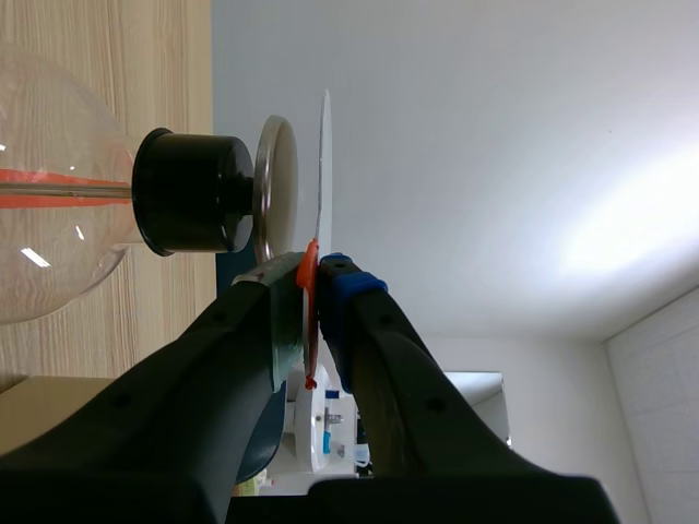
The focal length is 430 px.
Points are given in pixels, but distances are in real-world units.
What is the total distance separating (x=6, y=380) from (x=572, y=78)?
1.256 metres

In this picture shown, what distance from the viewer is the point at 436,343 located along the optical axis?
2.812m

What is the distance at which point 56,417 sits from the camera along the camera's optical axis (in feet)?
0.617

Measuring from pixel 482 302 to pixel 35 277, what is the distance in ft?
7.709

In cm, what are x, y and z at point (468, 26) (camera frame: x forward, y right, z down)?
(97.3, 25.8, -53.7)

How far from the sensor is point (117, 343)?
31.8cm

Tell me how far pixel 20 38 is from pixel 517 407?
9.380 ft

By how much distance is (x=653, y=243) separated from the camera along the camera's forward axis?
5.704 ft

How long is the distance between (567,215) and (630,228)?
0.287 meters

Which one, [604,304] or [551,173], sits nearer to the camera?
[551,173]

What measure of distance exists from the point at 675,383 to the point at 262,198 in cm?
274.8

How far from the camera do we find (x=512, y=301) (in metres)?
2.299

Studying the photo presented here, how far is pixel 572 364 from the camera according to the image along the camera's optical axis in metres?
2.726

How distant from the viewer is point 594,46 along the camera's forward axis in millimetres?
1004

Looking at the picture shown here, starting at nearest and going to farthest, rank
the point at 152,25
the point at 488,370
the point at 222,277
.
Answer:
the point at 152,25 < the point at 222,277 < the point at 488,370

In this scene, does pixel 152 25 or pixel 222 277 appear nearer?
pixel 152 25

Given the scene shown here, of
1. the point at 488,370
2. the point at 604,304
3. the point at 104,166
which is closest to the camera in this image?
the point at 104,166

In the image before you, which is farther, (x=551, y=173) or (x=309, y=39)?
(x=551, y=173)

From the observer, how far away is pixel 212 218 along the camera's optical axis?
121 mm

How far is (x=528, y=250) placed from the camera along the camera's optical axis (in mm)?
1827

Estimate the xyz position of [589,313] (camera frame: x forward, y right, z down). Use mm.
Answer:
(2393, 1317, 306)

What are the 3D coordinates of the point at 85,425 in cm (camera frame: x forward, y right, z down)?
(5.8, -3.7, 2.3)

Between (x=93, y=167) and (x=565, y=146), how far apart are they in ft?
4.632
